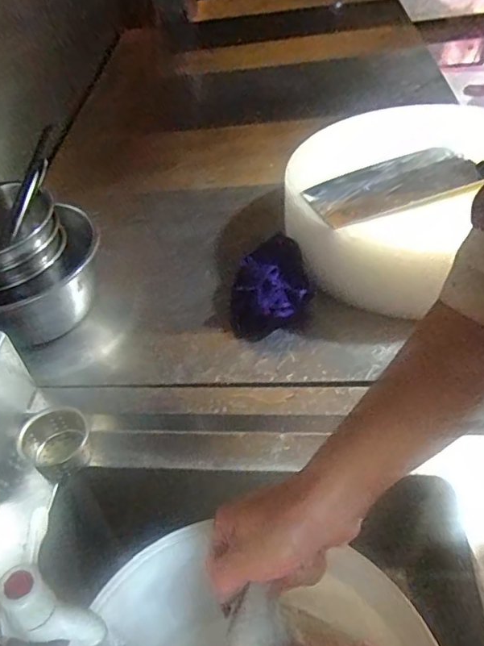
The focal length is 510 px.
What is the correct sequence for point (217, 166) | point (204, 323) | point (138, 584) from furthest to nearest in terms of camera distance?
point (217, 166), point (204, 323), point (138, 584)

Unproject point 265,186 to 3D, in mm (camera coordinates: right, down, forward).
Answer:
(38, -230, 893)

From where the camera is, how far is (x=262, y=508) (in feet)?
1.052

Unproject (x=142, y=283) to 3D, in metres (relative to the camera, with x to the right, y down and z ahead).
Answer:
(-0.143, -0.056, 0.731)

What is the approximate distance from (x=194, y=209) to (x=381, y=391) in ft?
1.937

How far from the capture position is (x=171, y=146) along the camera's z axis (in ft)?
3.344

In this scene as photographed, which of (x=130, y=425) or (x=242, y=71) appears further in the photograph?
(x=242, y=71)

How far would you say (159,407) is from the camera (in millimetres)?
567

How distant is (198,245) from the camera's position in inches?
31.13

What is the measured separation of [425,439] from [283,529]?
0.103m

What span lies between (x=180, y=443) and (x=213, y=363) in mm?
112

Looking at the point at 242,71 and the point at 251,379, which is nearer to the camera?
the point at 251,379

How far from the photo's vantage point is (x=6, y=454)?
53.9 cm

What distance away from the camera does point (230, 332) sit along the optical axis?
642 mm

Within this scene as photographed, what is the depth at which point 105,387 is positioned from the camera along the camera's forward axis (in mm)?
592

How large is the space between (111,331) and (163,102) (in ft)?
2.870

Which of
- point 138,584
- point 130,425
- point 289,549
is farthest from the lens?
point 130,425

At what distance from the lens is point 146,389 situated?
1.923ft

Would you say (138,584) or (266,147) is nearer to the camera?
(138,584)

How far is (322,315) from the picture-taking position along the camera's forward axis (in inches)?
25.41

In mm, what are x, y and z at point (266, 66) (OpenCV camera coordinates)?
(61, -683, 1425)

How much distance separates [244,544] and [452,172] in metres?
0.552

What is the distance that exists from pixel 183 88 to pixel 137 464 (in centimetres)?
111.2
